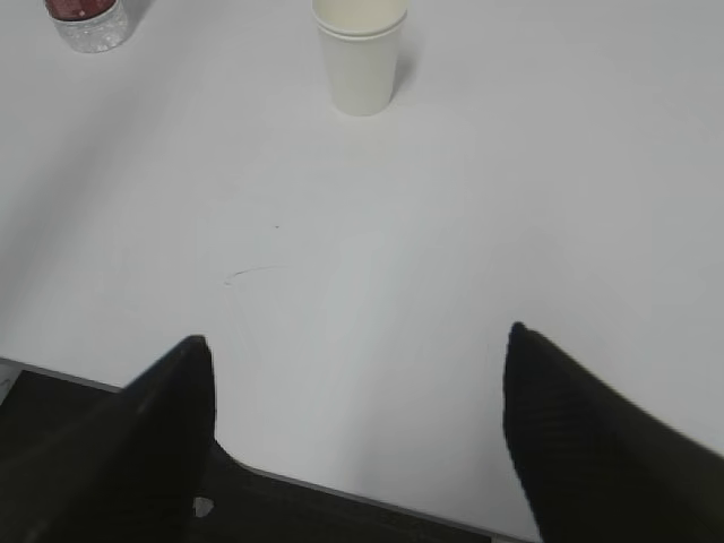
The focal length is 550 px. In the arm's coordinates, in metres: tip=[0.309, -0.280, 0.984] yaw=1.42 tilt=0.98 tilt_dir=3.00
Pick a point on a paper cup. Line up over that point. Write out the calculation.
Paper cup: pixel (360, 78)
Spot straight below the gripper: (358, 507)
Gap right in the image ≈ 0.004 m
Gap up in the image ≈ 0.306 m
Image right, in the arm's axes = (cos(yaw), sin(yaw)) = (cos(1.42), sin(1.42)) = (0.150, 0.989)
Image up, in the arm's axes = (-sin(yaw), cos(yaw)) = (-0.989, 0.150)
Move = gap right · image right + gap up · image up = 0.004 · (0.150, 0.989) + 0.306 · (-0.989, 0.150) = (-0.302, 0.050) m
Target = tip + move = (0.309, -0.280) + (-0.302, 0.050) = (0.007, -0.230) m
Distance to move = √((-0.302)² + 0.050²) = 0.306 m
Lined up before moving (within 0.02 m)? 0.306 ≥ 0.02, so no
